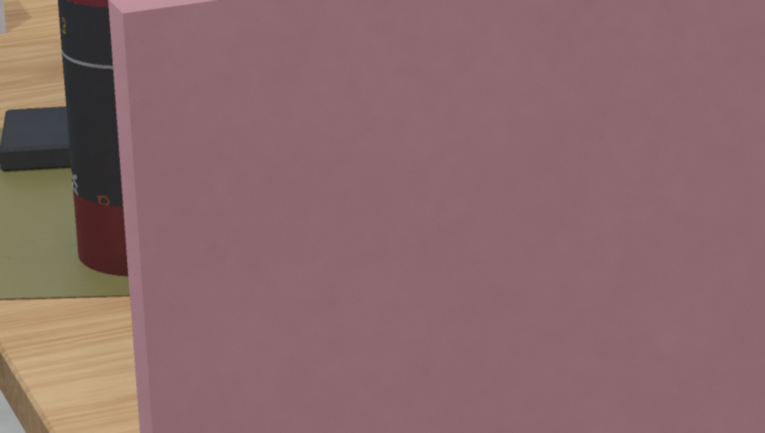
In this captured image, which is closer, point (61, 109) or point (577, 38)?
point (577, 38)

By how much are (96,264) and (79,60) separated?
11.5 cm

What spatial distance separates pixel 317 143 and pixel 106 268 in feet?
1.494

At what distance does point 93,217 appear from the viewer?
4.860 feet

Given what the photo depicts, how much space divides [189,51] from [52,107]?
69.0cm

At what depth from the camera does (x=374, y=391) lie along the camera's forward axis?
109.8cm

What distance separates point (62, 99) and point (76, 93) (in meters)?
0.305

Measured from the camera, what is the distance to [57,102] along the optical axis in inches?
69.22

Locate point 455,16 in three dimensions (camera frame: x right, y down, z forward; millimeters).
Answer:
(27, -76, 1055)

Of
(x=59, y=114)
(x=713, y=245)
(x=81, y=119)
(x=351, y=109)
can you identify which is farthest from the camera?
(x=59, y=114)

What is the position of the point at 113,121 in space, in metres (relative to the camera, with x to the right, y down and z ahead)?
(-0.140, -0.050, 1.453)

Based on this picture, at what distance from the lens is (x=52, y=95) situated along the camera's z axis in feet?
5.812

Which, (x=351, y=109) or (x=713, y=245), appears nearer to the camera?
(x=351, y=109)

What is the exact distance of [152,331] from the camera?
1054 mm

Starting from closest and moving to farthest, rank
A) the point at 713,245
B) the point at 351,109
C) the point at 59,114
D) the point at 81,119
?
1. the point at 351,109
2. the point at 713,245
3. the point at 81,119
4. the point at 59,114

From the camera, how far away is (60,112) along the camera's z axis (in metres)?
1.691

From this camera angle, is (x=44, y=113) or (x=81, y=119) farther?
(x=44, y=113)

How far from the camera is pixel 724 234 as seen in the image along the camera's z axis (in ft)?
3.710

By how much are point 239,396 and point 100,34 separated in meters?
0.405

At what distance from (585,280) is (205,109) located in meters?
0.181

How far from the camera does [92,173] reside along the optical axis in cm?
147.1

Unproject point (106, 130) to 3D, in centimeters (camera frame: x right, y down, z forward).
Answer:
(-14.4, -4.5, 145.6)

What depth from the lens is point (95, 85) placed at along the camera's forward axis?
4.754ft
